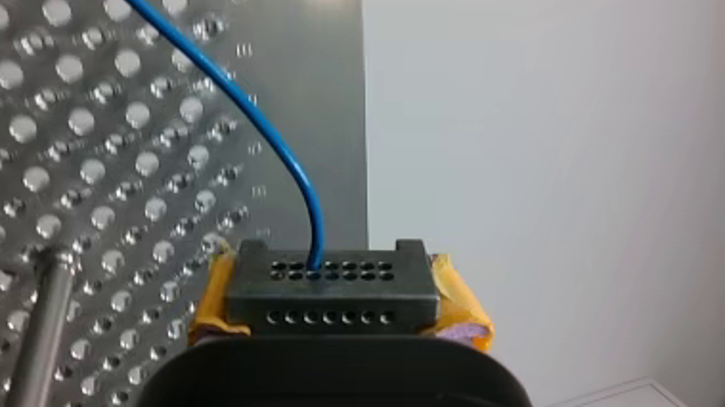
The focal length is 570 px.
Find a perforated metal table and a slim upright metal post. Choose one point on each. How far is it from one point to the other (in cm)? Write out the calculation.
Perforated metal table: at (8, 140), depth ≈ 21.0 cm
Slim upright metal post: at (48, 321), depth ≈ 19.3 cm
Difference across the image ≈ 6.6 cm
Depth difference = 21.0 - 19.3 = 1.7 cm
Distance = sqrt(difference across the image^2 + depth difference^2) = sqrt(6.6^2 + 1.7^2) = 6.8 cm
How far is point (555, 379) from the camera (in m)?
1.346
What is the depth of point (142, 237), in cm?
23.8
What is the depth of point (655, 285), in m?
1.319
